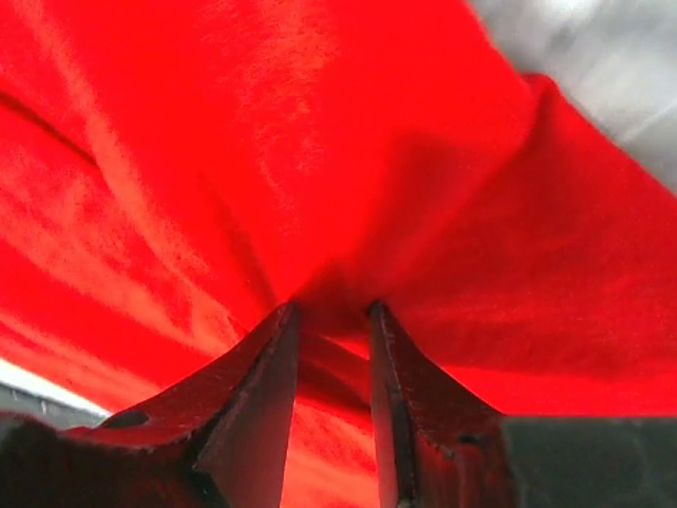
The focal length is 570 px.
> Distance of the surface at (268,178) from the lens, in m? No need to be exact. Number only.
0.12
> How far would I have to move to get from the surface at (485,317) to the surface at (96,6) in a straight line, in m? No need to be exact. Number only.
0.11
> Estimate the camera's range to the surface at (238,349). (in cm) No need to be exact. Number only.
11
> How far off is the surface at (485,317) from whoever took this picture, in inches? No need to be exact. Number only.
5
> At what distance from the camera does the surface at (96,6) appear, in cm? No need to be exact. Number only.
11
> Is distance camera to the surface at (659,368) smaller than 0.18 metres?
Yes
